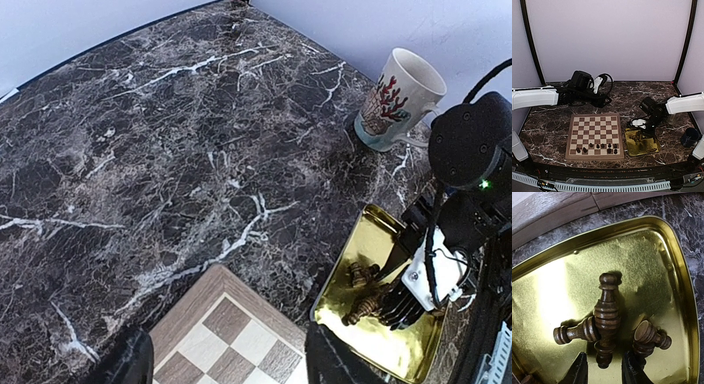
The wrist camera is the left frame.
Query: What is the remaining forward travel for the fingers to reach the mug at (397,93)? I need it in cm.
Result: 28.7
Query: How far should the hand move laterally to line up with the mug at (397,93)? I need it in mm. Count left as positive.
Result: -220
